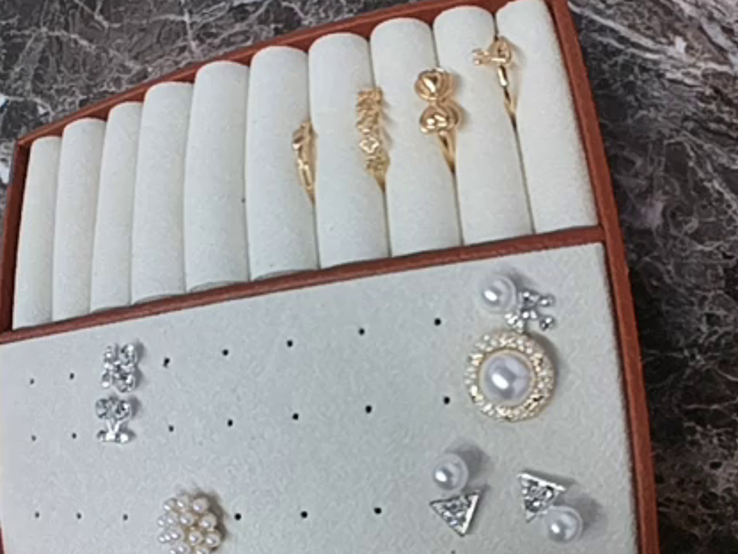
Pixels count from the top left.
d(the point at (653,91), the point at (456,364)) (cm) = 8
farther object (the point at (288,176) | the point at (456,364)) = point at (288,176)
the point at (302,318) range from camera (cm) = 12
